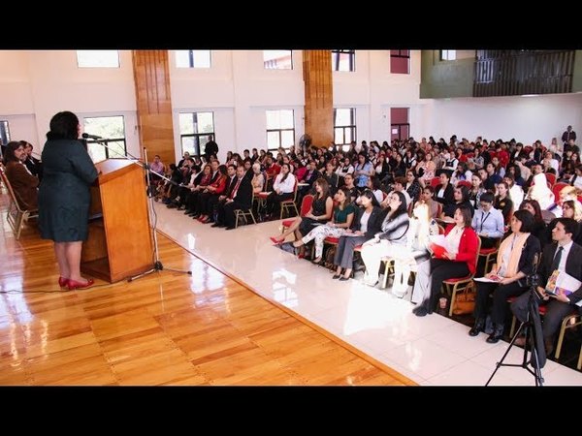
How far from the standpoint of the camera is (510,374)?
3562 mm

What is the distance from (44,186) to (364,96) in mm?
14630

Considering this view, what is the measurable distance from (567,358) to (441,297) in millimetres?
1250

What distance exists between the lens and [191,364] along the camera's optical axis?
3283mm

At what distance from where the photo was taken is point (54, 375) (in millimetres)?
3168

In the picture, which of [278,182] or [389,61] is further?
[389,61]

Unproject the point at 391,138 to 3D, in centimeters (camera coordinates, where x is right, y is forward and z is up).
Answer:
(381, 1869, 304)

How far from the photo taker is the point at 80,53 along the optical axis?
12422 mm

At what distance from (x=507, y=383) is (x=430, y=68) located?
1699 centimetres

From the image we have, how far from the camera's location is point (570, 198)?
541 cm

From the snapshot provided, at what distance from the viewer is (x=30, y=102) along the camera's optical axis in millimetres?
11977

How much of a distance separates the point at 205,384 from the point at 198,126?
40.6 ft

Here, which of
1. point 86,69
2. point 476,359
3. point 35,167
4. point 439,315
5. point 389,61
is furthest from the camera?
point 389,61

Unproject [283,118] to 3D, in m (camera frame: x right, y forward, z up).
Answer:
(-0.24, 16.06, 3.24)

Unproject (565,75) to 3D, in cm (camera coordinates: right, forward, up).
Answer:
(804, 1445, 420)

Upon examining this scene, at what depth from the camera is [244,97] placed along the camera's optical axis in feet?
48.6

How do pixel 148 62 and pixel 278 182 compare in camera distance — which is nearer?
pixel 278 182

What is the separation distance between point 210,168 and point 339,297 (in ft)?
17.6

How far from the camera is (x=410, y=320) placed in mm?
4539

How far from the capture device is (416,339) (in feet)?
13.5

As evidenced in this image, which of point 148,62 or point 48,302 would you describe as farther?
point 148,62

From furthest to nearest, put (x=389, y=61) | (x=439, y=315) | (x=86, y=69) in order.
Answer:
(x=389, y=61) → (x=86, y=69) → (x=439, y=315)

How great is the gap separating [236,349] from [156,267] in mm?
1988
